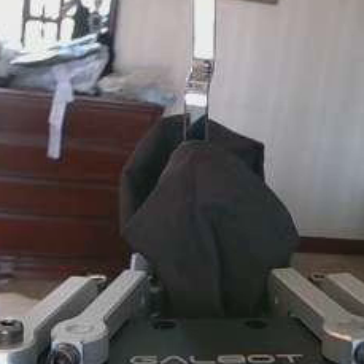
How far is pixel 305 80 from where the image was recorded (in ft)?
11.38

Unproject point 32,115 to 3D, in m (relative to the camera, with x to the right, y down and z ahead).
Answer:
(-0.673, -0.303, 2.788)

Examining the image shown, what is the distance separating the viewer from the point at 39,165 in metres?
2.87

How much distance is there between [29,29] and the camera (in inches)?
121.50

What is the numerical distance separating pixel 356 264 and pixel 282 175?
66.4cm

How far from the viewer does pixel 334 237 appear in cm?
380.2

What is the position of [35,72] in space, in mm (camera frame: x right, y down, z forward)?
(-663, -499, 2788)

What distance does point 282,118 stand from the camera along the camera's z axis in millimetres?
3518

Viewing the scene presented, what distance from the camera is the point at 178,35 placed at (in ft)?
10.75

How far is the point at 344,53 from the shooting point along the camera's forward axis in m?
3.45

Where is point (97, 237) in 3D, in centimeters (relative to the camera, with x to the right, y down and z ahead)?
(-40.4, 26.1, 302.4)

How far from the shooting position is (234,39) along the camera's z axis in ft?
10.93

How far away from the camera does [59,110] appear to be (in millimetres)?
2753
